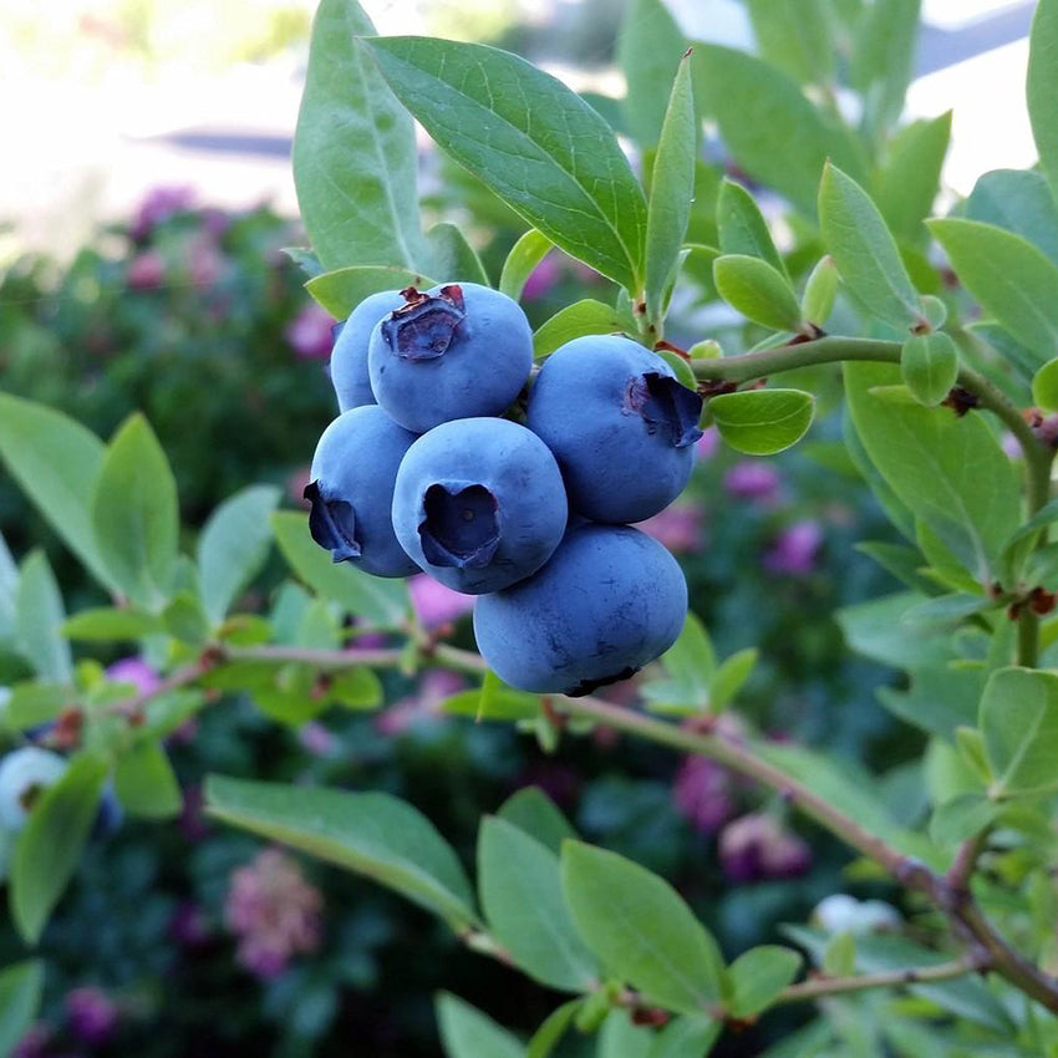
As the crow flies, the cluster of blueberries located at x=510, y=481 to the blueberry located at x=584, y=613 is 1.4 centimeters.
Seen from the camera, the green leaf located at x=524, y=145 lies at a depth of 16.5 centimeters.
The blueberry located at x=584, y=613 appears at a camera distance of 15.9 centimeters.
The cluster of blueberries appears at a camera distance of 15.2 centimeters.
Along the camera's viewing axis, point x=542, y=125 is 16.4 centimeters out.
